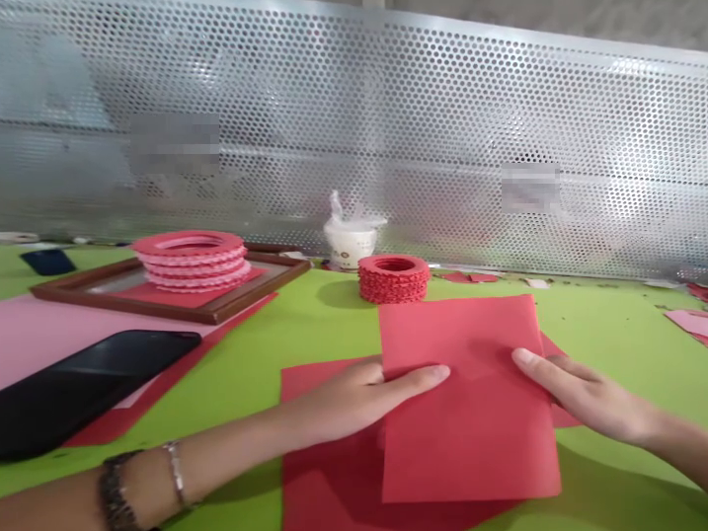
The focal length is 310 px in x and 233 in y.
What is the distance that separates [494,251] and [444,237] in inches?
4.97

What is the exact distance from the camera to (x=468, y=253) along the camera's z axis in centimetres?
70.0

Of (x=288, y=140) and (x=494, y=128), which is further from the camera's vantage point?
(x=288, y=140)

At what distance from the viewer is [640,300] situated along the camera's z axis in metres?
0.461

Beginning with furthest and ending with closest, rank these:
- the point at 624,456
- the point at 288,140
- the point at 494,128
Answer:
the point at 288,140, the point at 494,128, the point at 624,456

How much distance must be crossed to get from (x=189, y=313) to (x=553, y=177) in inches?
26.06

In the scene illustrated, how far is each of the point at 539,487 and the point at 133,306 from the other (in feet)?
1.651

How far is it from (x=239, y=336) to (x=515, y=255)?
578mm

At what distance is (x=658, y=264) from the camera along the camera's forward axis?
0.577 m

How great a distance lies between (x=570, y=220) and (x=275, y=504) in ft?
2.372

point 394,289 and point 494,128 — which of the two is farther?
point 494,128

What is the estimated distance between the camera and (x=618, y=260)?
60.1cm

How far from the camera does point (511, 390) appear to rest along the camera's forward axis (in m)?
0.167

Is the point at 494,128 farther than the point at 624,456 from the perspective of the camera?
Yes

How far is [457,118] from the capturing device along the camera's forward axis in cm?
55.4

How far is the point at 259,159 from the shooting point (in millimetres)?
723

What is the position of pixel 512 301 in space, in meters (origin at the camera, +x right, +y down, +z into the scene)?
(0.105, 0.031, 0.191)

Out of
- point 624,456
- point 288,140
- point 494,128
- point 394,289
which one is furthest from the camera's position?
point 288,140

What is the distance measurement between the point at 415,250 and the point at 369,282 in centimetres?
29.2

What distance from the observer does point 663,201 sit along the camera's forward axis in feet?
1.718

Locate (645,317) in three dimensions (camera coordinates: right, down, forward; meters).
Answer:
(0.467, 0.105, 0.390)

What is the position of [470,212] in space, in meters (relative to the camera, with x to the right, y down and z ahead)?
(0.244, -0.152, 0.644)

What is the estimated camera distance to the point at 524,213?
61.6 centimetres
